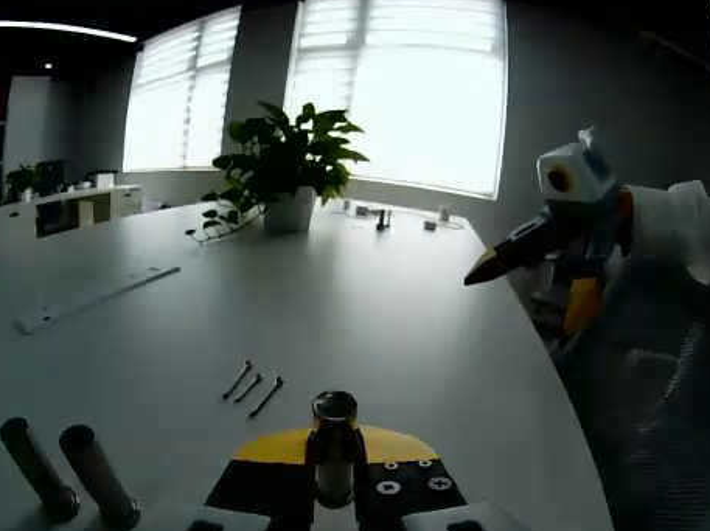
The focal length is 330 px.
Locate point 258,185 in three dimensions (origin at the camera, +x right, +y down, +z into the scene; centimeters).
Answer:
(-23.7, -20.3, 78.3)

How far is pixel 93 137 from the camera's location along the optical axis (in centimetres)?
343.8

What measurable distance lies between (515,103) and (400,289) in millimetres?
2271

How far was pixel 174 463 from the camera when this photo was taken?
0.156m

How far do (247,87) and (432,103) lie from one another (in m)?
1.624

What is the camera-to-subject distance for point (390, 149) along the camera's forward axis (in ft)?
7.990

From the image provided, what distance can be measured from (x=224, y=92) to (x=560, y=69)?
3009 mm

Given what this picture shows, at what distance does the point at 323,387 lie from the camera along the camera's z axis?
10.34 inches

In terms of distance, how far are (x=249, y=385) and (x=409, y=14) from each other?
290.4cm

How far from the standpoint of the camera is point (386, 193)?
2.493 m

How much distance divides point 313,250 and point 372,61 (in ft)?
7.492

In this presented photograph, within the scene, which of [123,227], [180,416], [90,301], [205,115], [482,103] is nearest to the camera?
[180,416]

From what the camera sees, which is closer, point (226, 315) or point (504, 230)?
point (226, 315)

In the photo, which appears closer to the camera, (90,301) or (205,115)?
(90,301)

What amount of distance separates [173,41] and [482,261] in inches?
168.81

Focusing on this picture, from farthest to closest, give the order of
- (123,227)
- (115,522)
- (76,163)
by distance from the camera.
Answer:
1. (76,163)
2. (123,227)
3. (115,522)

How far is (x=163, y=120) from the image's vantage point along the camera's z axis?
305.0cm

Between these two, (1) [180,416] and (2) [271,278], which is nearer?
(1) [180,416]

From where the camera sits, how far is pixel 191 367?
0.258 metres

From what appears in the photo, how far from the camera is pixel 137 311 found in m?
0.338

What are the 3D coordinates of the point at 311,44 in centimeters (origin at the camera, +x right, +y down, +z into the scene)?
(-33.2, -193.4, 237.8)

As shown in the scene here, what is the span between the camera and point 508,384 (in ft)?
0.956

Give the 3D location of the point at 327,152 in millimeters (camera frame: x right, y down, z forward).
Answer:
(-69, -297, 830)
